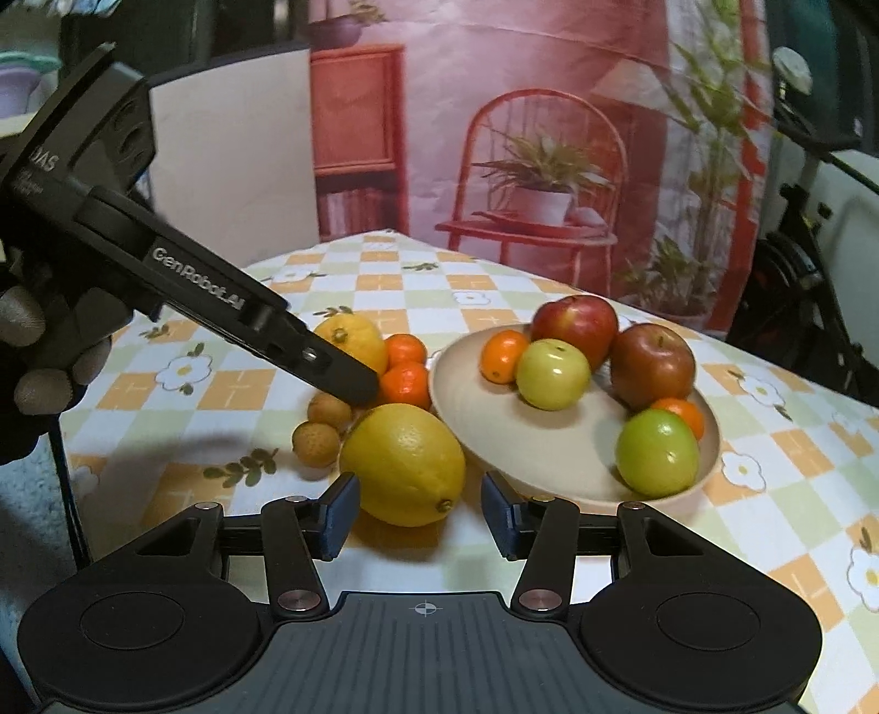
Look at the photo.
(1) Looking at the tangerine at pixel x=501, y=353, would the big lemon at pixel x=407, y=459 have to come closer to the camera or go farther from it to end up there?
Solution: farther
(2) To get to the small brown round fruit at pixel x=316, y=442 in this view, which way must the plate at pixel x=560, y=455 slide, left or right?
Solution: left
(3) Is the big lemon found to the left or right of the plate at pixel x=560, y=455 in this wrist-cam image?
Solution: left
